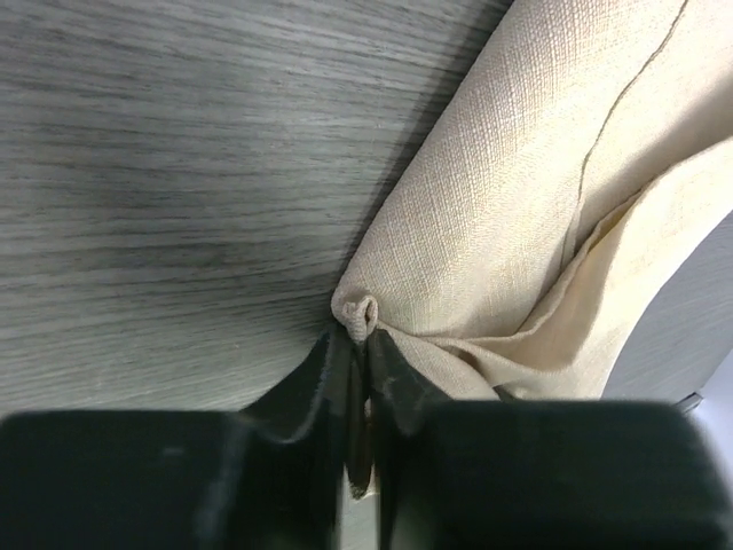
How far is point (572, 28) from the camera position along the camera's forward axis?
0.127 metres

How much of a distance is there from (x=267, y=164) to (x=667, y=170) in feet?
0.648

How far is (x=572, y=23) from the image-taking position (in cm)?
12.6

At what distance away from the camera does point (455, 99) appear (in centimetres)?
12.8

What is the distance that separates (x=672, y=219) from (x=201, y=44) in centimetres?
24.7

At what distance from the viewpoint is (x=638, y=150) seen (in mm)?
193

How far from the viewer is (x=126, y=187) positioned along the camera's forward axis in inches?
3.68

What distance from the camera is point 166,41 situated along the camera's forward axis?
8.4 centimetres

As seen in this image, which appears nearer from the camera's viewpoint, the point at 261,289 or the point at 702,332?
the point at 261,289

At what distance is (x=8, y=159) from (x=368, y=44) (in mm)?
78

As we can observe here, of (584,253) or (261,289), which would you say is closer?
(261,289)

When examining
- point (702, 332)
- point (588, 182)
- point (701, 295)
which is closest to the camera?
point (588, 182)

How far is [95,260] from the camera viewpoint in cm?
9.8

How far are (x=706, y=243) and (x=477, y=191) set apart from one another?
0.282 meters

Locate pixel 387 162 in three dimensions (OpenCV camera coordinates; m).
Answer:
(0.006, -0.033, 0.128)

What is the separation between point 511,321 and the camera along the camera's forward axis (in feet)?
0.668

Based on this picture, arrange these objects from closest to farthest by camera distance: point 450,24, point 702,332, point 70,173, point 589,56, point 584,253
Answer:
point 70,173
point 450,24
point 589,56
point 584,253
point 702,332

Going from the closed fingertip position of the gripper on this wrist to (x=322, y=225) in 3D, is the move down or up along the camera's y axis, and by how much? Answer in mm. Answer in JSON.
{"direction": "up", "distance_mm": 33}

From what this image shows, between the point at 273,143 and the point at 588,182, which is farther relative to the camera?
the point at 588,182

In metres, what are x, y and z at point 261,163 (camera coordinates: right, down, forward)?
(-0.025, -0.027, 0.107)

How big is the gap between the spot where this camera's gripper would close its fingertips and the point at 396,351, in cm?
3.9

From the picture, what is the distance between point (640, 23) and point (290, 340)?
0.499ft

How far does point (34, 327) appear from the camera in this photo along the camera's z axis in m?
0.098

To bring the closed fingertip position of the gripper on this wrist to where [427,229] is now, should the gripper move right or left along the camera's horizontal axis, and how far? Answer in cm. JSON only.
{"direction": "right", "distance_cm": 2.2}

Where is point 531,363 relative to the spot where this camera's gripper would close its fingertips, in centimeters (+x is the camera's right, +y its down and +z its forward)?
(8.3, 2.3, 6.7)

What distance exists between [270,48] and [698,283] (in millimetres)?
403

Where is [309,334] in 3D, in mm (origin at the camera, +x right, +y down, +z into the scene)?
(-19, 18, 147)
